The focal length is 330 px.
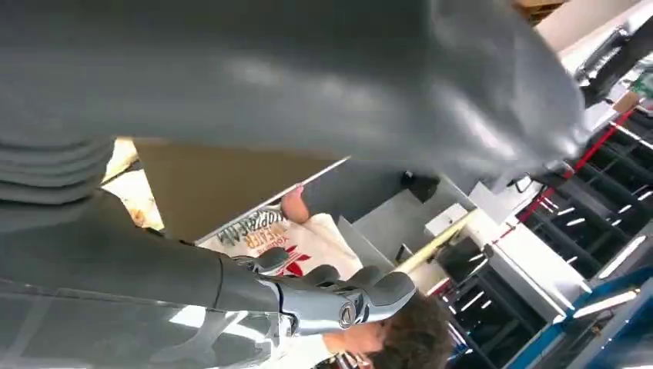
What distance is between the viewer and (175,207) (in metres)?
0.336

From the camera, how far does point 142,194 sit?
21.18 inches

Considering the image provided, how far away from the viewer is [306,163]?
0.351m

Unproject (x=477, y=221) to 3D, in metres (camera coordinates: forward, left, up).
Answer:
(2.916, -1.321, -0.297)

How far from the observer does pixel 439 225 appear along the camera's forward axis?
2765mm

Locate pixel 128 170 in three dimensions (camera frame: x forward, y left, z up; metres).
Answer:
(0.489, 0.292, 0.025)

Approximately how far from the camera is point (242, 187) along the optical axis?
1.121 feet

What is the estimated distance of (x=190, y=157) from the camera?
39.8 centimetres

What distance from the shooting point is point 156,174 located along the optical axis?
385 mm

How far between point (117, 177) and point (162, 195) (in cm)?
19.2

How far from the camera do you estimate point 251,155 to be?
1.240 ft

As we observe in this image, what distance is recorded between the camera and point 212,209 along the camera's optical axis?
0.325 meters

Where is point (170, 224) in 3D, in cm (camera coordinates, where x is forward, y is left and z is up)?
(32.0, 15.0, -3.6)
